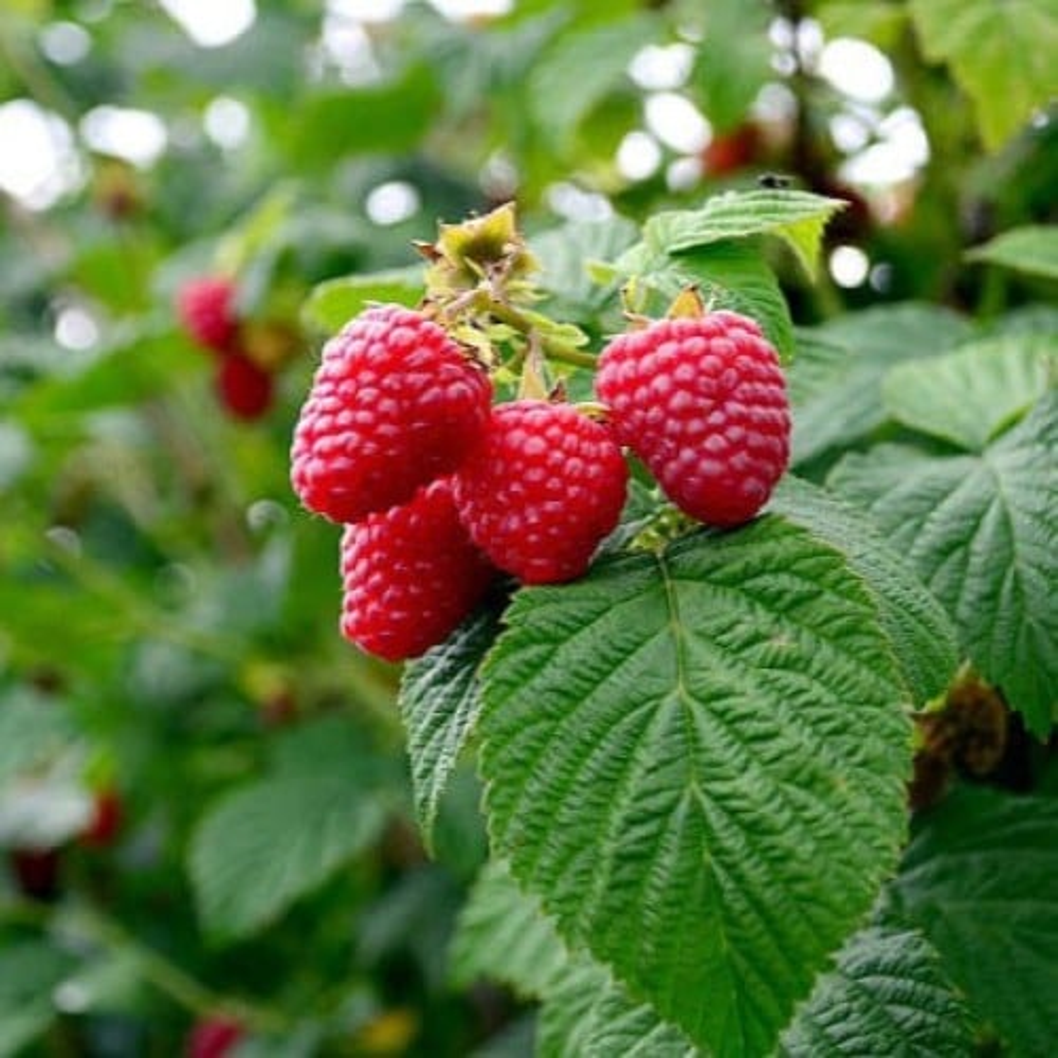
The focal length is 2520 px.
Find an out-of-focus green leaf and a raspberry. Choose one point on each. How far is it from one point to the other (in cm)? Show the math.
Out-of-focus green leaf: at (360, 297), depth ≈ 33.4 cm
Raspberry: at (386, 415), depth ≈ 27.1 cm
Gap across the image ≈ 2.0 cm
Depth gap = 33.4 − 27.1 = 6.3 cm
Straight-line distance = √(gap across the image² + depth gap²) = √(2.0² + 6.3²) = 6.6 cm
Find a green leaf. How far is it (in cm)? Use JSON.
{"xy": [443, 712], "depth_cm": 27.9}
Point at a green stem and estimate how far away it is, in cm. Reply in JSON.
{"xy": [544, 339], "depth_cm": 29.2}
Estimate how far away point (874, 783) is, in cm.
25.5
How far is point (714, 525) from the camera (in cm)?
28.0
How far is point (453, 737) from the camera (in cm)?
27.3
